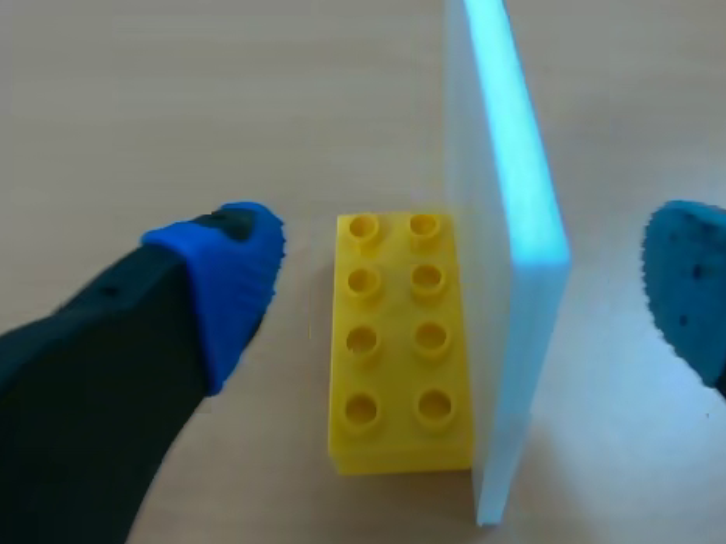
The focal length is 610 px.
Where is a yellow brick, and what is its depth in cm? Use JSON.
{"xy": [398, 338], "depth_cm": 14.3}
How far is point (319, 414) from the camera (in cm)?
15.7
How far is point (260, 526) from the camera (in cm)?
14.1
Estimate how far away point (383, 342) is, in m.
0.142
